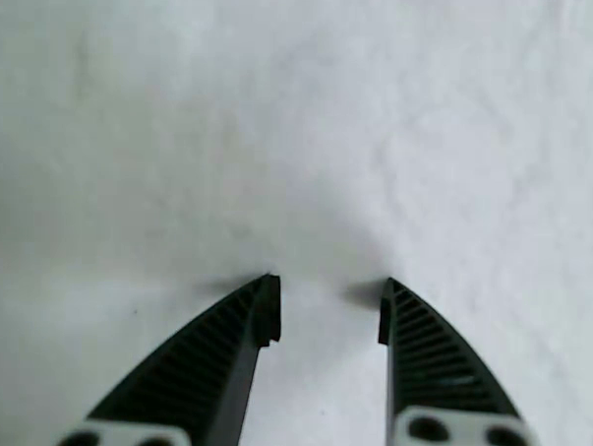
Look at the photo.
Between the point at [184, 63] and the point at [1, 418], the object deeper in the scene is the point at [1, 418].
From where the picture was taken, the point at [45, 19] is about 0.109 m away.
Relative to the camera, the point at [379, 26] sits at a depth of 0.106 m.
Measured from the camera, the point at [532, 104] is 0.110 m away.
